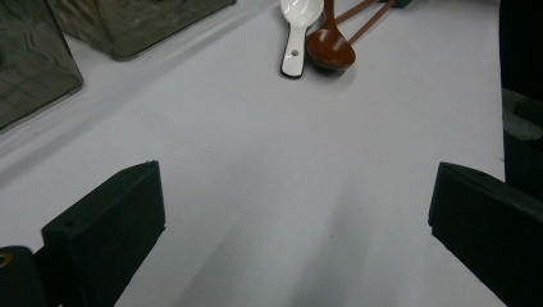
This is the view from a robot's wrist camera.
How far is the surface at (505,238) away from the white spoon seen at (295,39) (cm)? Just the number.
20.4
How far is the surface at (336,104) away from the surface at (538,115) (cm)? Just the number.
132.7
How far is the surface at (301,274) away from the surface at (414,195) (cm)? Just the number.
8.4
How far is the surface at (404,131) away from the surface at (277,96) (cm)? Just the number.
9.2
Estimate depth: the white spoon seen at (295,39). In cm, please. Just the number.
22.8
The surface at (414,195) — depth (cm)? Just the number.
16.1
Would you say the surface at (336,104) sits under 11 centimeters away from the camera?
Nope
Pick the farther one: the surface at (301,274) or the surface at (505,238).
surface at (301,274)
